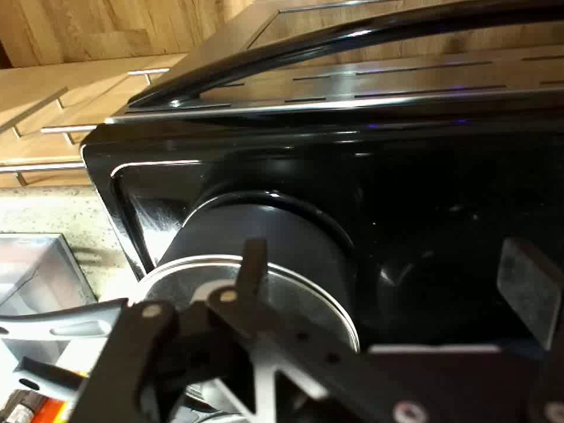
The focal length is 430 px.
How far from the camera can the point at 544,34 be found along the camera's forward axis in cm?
43.2

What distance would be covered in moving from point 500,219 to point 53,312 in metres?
0.393

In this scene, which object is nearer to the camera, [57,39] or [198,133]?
[198,133]

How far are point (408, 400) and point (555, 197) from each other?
341 mm

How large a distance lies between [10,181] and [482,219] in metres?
0.585

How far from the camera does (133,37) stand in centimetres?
123.0

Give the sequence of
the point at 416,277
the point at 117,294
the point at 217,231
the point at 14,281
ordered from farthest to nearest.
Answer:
the point at 117,294
the point at 14,281
the point at 416,277
the point at 217,231

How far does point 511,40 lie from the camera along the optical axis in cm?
43.3

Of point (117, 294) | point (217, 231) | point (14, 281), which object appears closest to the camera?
point (217, 231)

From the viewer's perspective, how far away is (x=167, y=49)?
1.228 meters

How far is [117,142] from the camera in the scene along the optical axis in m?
0.381

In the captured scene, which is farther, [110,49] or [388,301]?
[110,49]

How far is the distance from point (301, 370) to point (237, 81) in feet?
1.338

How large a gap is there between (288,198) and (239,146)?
6.3 centimetres

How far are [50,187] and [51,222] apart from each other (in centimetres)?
4.2

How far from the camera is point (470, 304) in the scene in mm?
421

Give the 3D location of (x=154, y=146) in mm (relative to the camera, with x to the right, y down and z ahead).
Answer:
(-107, -55, 372)

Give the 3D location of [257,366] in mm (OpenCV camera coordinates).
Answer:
(-5, 35, 97)

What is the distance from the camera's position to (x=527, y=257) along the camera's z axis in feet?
0.451

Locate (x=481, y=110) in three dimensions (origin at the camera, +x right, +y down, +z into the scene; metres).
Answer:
(0.157, -0.079, 0.331)

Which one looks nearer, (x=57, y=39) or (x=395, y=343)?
(x=395, y=343)

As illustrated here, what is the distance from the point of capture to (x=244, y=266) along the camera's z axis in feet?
0.459

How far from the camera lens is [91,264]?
1.809 feet
